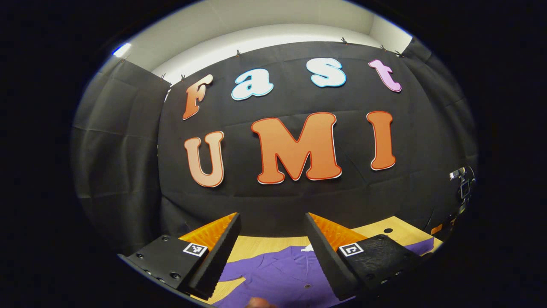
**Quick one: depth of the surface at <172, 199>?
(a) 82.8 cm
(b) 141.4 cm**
(a) 82.8 cm

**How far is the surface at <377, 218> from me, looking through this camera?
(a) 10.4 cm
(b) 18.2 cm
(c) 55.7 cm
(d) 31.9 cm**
(c) 55.7 cm

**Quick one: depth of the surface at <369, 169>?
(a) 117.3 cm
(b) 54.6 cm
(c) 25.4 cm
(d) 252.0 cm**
(b) 54.6 cm

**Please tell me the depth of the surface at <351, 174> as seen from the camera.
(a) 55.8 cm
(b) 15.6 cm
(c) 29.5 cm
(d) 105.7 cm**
(a) 55.8 cm

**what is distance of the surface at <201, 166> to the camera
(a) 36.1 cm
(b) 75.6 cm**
(b) 75.6 cm

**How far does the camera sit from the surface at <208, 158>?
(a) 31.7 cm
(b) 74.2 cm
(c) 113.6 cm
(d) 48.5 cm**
(b) 74.2 cm

